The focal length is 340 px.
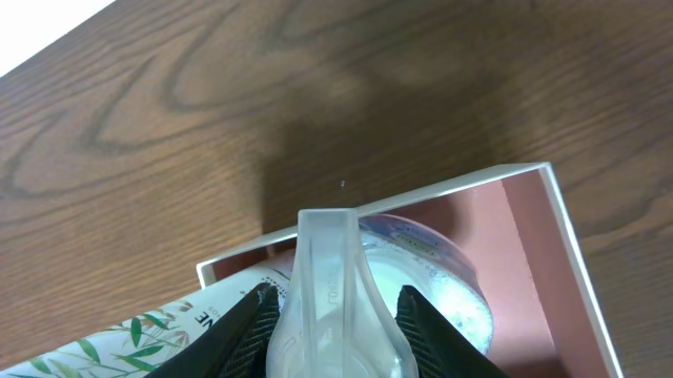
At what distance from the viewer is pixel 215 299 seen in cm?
14.7

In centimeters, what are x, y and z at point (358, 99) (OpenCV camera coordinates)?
(1.9, -6.8, 26.1)

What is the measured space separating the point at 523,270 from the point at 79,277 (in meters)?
0.388

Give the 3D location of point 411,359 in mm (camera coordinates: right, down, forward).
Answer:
(18, 39, 76)

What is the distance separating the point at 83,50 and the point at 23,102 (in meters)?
0.085

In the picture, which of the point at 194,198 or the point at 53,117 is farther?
the point at 53,117

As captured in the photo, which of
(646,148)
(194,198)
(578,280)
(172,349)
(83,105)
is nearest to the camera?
(172,349)

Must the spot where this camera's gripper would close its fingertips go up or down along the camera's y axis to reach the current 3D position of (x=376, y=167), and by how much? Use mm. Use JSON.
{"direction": "up", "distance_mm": 50}

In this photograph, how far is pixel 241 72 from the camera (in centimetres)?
27.9

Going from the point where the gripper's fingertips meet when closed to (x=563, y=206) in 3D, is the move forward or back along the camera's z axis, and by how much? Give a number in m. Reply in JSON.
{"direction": "forward", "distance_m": 0.058}

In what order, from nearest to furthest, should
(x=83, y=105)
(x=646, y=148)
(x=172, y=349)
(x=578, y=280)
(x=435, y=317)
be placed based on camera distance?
(x=435, y=317) < (x=172, y=349) < (x=578, y=280) < (x=646, y=148) < (x=83, y=105)

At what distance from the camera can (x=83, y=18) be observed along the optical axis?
307 millimetres

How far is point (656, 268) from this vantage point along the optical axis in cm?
22.4

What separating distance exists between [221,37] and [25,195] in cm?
25.4

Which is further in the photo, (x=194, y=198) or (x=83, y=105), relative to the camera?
(x=83, y=105)

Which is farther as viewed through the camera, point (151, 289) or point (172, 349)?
point (151, 289)

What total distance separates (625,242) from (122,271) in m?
0.402

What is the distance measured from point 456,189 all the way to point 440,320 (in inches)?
4.13

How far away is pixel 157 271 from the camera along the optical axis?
305 millimetres

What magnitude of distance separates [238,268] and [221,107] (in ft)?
0.475

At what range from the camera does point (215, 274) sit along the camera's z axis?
0.630 feet

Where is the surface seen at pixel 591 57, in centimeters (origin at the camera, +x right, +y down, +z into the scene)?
(17.3, -8.8, 22.7)

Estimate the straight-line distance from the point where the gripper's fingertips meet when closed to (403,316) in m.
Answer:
0.020

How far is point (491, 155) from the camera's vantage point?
24.3 centimetres

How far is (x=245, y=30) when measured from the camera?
0.277 metres

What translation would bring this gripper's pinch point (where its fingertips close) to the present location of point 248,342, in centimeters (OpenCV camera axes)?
(-1.9, 0.1, -1.7)

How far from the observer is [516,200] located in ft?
0.737
